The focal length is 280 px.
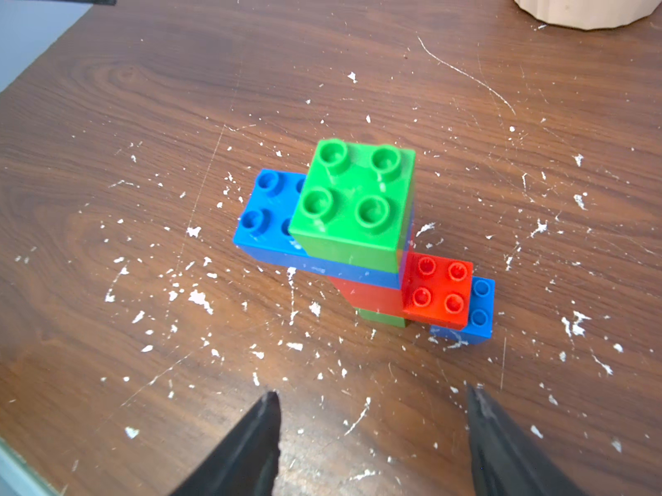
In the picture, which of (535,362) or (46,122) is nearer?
(535,362)

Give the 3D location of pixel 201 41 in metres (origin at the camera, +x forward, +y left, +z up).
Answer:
(0.396, 0.168, 0.256)

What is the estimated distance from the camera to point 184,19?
0.429 metres

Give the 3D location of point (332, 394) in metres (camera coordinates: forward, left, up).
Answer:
(0.186, -0.002, -0.091)

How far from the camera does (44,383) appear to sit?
251 mm

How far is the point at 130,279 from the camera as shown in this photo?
0.882 ft

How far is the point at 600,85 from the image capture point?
0.219 meters

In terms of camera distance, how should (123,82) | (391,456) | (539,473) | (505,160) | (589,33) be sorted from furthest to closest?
(123,82)
(589,33)
(505,160)
(391,456)
(539,473)

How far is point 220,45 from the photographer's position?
1.247 feet

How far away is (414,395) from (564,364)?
94mm

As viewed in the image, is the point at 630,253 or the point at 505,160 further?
the point at 505,160

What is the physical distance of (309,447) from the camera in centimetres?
17.8

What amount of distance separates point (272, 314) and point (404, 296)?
0.394ft

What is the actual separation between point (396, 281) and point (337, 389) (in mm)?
125

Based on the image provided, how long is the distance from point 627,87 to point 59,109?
635 millimetres

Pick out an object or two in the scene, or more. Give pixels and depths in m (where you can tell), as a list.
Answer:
- giraffe (363, 240): 0.074 m
- green leg (380, 317)
- blue leg (481, 309): 0.143 m
- long blue head brick (264, 210): 0.108 m

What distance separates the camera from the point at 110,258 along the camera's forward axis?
11.21 inches

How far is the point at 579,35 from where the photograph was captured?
0.244 m
